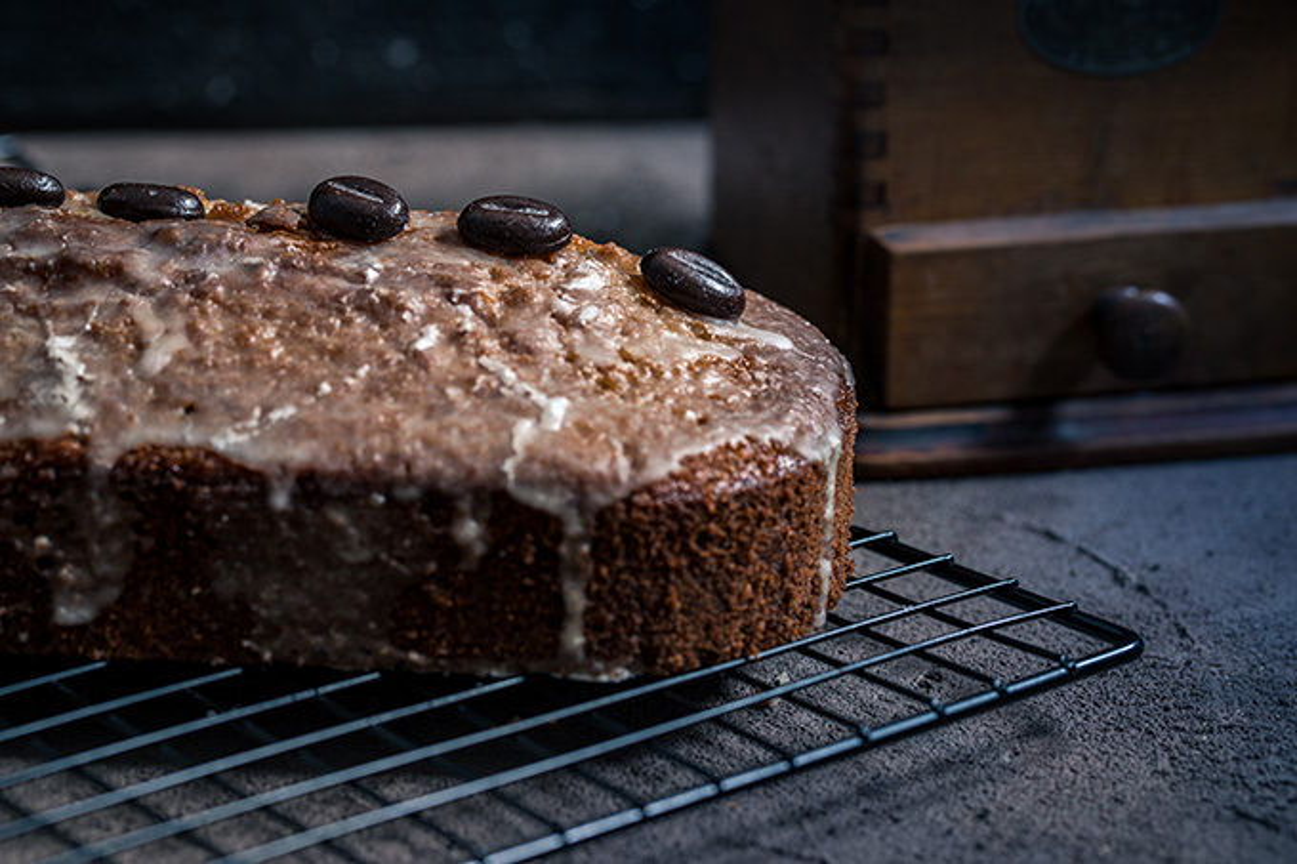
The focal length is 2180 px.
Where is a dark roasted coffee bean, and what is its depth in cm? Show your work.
Pixel: (514, 226)
Edge pixels: (460, 220), (571, 231)
Size in pixels = sqrt((571 - 460)**2 + (231 - 220)**2) = 112 px
Real size ~ 1.5 cm
Distance = focal length * real size / size in pixels = 2180 * 1.5 / 112 = 29.2 cm
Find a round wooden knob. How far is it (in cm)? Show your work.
Pixel: (1139, 332)
Edge pixels: (1103, 292), (1173, 367)
Size in pixels = sqrt((1173 - 1103)**2 + (367 - 292)**2) = 103 px
Real size ~ 1.7 cm
Distance = focal length * real size / size in pixels = 2180 * 1.7 / 103 = 36.0 cm
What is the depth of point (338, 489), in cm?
26.9
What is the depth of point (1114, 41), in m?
0.369
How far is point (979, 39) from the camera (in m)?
0.367
